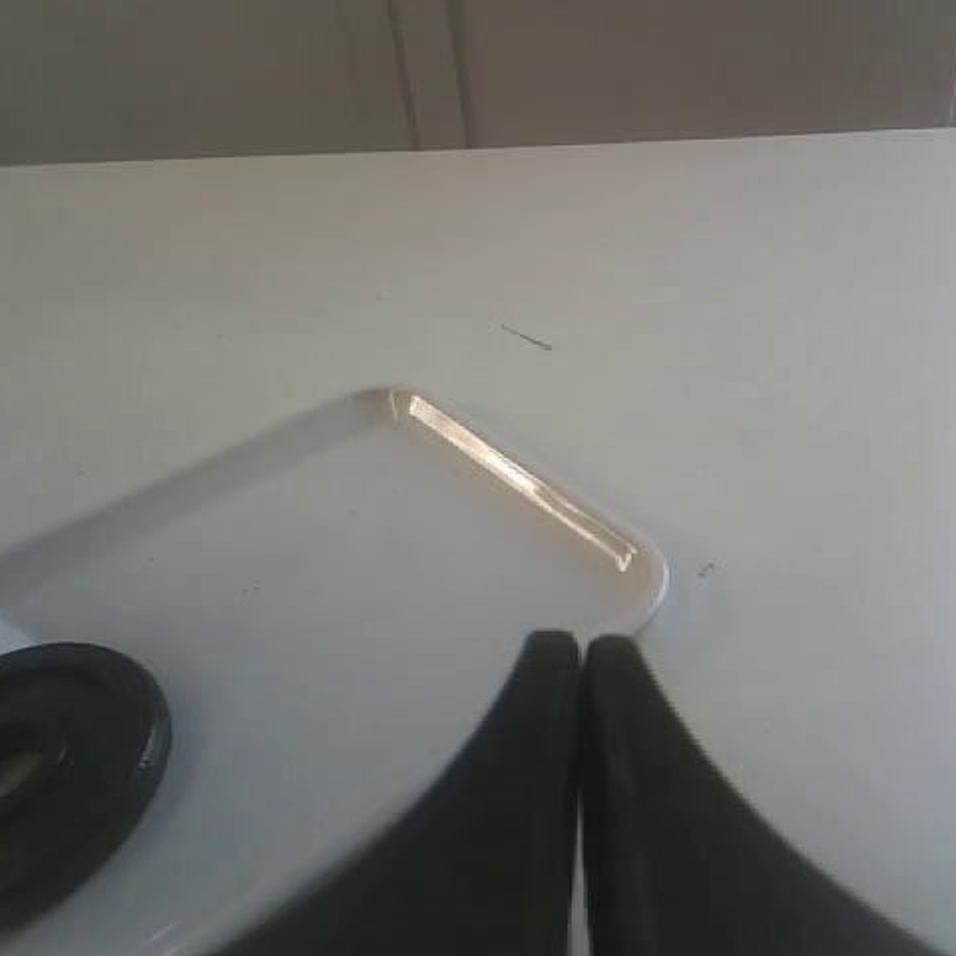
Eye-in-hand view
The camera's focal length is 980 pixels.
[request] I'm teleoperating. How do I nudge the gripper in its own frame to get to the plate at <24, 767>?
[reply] 16.7 cm to the left, 12.9 cm down and 14.8 cm forward
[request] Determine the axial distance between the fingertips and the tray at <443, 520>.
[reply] 24.2 cm
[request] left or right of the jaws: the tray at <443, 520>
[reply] Left
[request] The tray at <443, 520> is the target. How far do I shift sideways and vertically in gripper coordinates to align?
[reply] 5.0 cm to the left and 9.1 cm down
